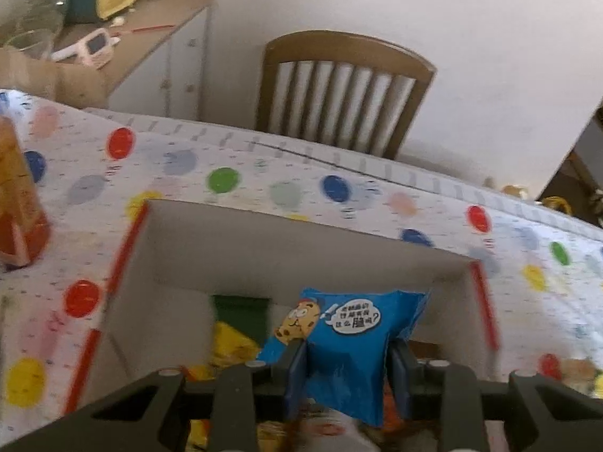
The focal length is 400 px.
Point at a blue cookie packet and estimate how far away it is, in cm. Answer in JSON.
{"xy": [347, 330], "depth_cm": 14.7}
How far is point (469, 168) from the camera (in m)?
1.332
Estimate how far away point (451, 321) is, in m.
0.342
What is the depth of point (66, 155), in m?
0.388
